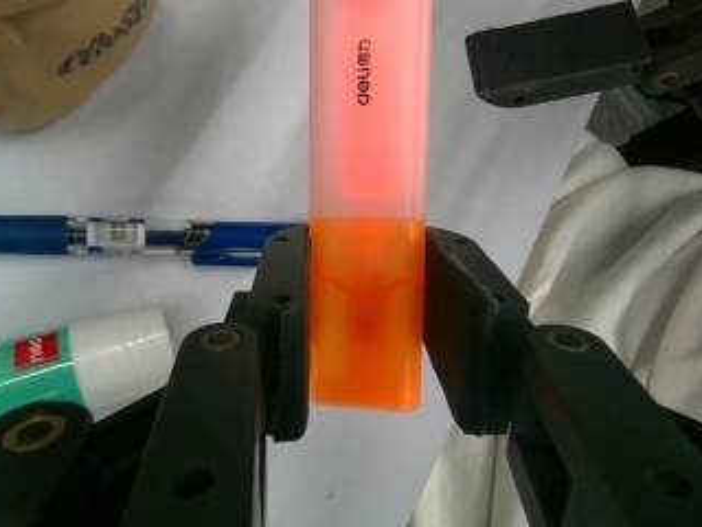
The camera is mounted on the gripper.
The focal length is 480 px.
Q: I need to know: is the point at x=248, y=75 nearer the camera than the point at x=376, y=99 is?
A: No
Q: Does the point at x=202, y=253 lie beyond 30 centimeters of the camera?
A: No
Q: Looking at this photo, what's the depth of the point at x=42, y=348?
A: Approximately 12.3 centimeters
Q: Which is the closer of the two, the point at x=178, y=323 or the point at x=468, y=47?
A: The point at x=468, y=47
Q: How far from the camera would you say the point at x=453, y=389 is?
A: Approximately 8.6 centimeters
